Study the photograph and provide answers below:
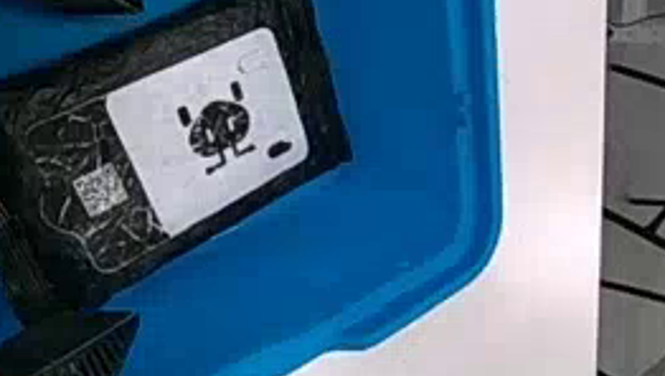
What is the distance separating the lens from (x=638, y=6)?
0.99m

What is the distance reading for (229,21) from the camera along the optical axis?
193 millimetres

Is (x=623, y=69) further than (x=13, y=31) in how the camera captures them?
Yes

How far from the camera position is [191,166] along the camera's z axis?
7.73 inches

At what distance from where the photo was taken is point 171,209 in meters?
0.20

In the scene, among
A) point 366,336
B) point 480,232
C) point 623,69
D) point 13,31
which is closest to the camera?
point 13,31

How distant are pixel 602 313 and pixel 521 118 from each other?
2052mm

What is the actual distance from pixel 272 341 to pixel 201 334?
0.03 metres

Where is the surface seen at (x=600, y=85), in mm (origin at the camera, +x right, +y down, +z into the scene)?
(181, -70, 365)

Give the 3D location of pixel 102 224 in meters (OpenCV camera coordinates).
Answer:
(-0.076, 0.012, 0.184)

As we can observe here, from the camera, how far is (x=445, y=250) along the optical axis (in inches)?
8.77

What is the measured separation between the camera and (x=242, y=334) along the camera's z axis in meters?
0.20

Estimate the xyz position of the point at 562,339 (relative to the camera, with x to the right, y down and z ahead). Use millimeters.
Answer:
(181, 119, 436)

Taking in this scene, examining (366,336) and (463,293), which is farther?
(463,293)

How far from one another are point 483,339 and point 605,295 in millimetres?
1953

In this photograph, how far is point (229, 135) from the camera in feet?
0.66

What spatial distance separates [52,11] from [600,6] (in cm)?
31.6

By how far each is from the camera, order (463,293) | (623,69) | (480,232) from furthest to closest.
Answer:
(623,69) > (463,293) > (480,232)

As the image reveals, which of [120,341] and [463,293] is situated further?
[463,293]

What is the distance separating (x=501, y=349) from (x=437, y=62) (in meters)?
0.26

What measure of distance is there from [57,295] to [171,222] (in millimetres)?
45

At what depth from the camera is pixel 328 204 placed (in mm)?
254

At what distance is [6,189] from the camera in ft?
0.55
